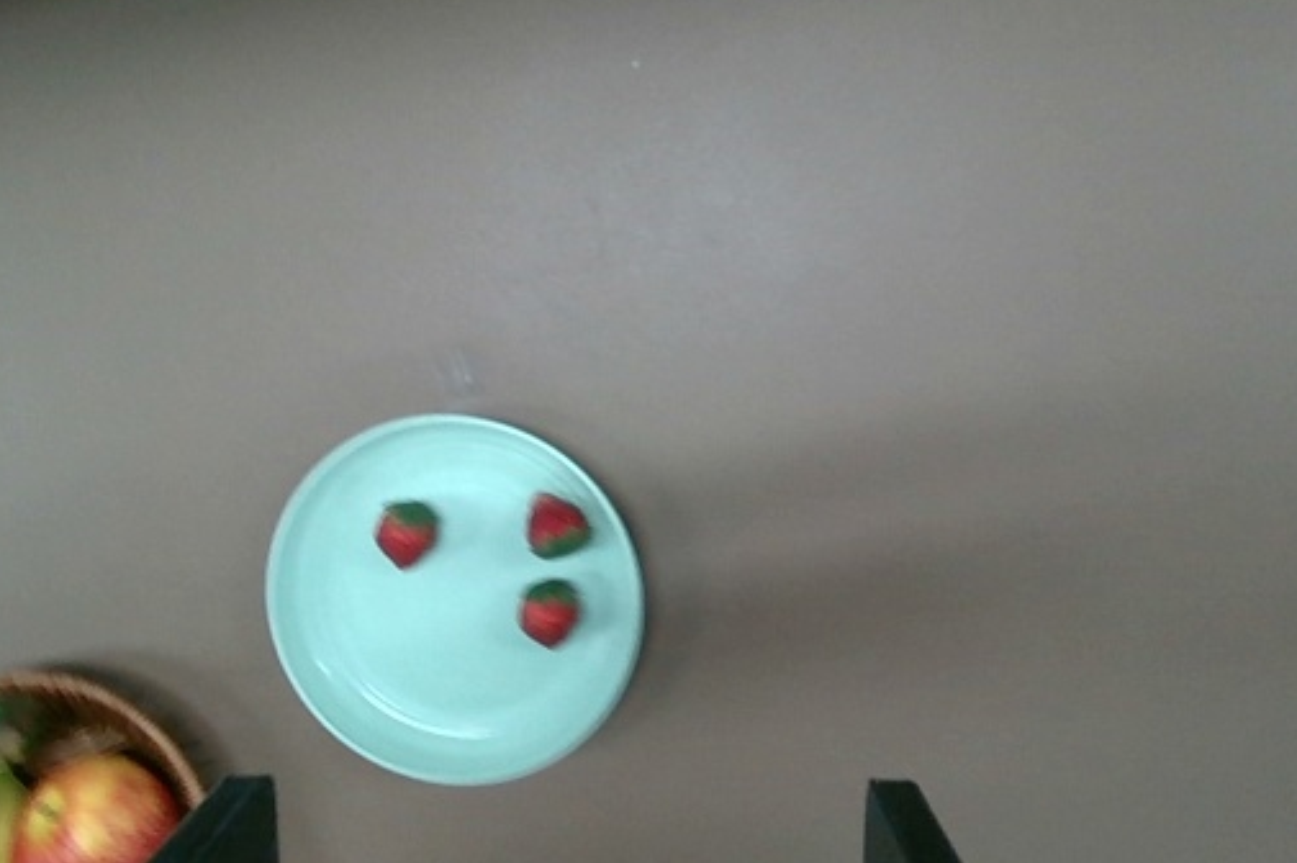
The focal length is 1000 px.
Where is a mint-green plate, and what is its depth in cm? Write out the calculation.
Pixel: (414, 663)
Edge pixels: (268, 599), (640, 599)
Apparent span = 640 − 268 = 372 px
True span ≈ 19.9 cm
Depth = focal length × true span ÷ apparent span = 1000 × 19.9 ÷ 372 = 53.5 cm
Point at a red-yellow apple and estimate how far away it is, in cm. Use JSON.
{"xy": [96, 818], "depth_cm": 49.9}
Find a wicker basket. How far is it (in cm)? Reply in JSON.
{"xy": [96, 715], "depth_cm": 54.5}
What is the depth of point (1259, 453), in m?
0.514
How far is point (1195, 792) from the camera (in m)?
0.532
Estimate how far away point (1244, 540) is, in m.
0.518
